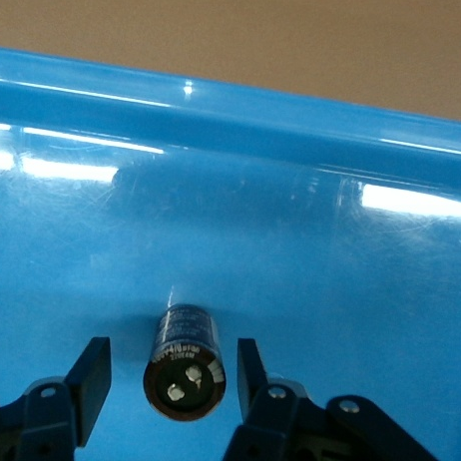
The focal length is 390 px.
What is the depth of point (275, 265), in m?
0.184
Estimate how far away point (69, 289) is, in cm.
18.3
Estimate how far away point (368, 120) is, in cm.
14.5
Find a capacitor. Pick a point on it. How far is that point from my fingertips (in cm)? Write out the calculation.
Where the fingertips would meet: at (172, 372), depth ≈ 16.4 cm
Capacitor: at (187, 360), depth ≈ 13.8 cm
Ahead = object depth - fingertip depth = 13.8 - 16.4 = -2.6 cm
Right of the fingertips ≈ 0.7 cm
Down from the fingertips ≈ -1.4 cm
Straight-line distance = √(ahead² + right² + down²) = √((-2.6)² + 0.7² + (-1.4)²) = 3.0 cm
